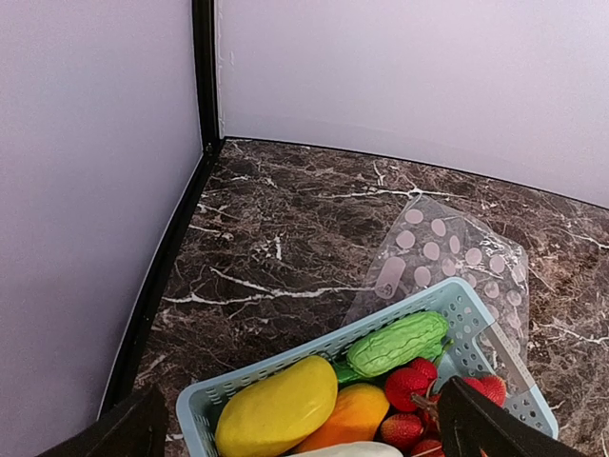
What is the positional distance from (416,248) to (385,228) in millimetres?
70

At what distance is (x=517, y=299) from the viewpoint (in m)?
0.385

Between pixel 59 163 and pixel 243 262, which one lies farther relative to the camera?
pixel 243 262

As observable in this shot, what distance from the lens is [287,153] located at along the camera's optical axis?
57.9 cm

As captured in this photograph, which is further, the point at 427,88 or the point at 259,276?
the point at 427,88

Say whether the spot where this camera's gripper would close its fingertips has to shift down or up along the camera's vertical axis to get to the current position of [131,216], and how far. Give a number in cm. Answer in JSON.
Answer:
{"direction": "up", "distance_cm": 7.0}

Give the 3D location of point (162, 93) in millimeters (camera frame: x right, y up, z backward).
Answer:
(-186, 188, -401)

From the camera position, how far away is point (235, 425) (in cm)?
21.8

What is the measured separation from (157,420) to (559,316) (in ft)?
1.797

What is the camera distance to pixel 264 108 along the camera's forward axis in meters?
0.580

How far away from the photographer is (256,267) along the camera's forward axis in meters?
0.409

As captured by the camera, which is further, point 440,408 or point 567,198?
point 567,198

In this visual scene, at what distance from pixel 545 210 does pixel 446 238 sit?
0.338 m

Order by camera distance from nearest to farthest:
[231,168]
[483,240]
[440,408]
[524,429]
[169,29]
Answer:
1. [524,429]
2. [440,408]
3. [169,29]
4. [483,240]
5. [231,168]

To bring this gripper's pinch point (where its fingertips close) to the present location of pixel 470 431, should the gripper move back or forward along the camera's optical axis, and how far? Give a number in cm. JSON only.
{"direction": "back", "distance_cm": 2.2}

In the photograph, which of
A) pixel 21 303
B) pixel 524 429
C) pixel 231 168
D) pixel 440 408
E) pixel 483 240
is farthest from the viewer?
pixel 231 168

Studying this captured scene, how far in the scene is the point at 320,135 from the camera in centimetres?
60.9

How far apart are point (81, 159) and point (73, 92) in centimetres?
6.3

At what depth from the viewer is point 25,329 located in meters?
0.187

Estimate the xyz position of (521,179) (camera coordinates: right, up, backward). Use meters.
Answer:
(0.513, 0.113, -0.615)

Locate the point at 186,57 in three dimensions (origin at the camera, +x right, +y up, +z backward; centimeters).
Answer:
(-17.8, 27.6, -45.6)

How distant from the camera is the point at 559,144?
1.763 ft

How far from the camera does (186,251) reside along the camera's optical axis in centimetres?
41.5

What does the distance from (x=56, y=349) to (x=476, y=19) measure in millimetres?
714

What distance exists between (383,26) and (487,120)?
275 millimetres

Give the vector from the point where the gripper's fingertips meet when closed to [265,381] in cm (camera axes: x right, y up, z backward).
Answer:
(-2.7, -6.8, -15.1)

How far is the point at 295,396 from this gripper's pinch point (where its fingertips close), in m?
0.157
